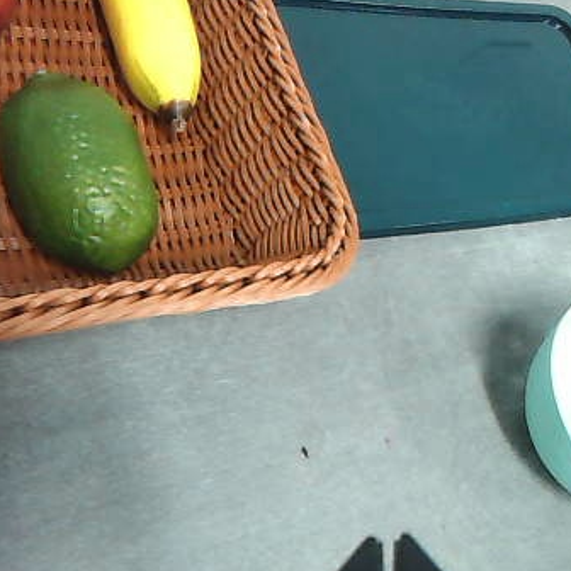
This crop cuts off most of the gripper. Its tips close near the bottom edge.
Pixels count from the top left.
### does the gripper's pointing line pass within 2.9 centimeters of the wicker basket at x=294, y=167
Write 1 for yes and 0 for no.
0

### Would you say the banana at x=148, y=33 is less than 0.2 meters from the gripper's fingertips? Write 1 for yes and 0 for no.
0

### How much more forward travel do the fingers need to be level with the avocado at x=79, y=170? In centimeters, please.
approx. 19.0 centimeters

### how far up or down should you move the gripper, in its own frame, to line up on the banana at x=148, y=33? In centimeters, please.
up 9.2 centimeters

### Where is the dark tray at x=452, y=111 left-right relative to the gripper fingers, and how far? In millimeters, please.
right 38 millimeters

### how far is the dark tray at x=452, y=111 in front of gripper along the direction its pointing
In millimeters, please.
approx. 401 millimeters

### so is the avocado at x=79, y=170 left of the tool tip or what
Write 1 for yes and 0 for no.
1

